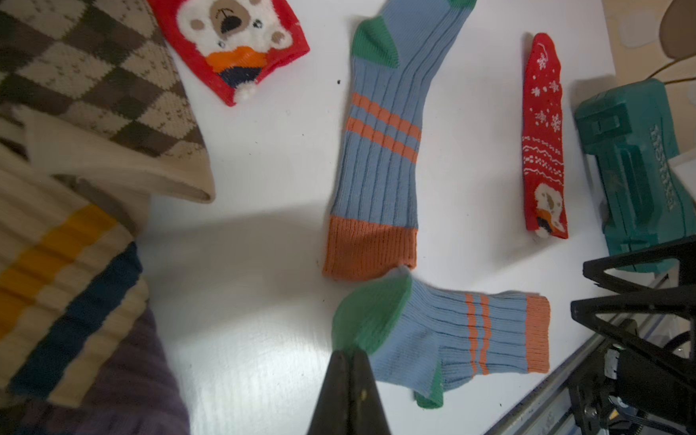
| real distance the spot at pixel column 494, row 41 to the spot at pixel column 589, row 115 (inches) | 7 |
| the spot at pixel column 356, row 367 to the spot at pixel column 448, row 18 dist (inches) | 12 |
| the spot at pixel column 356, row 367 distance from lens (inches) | 3 |
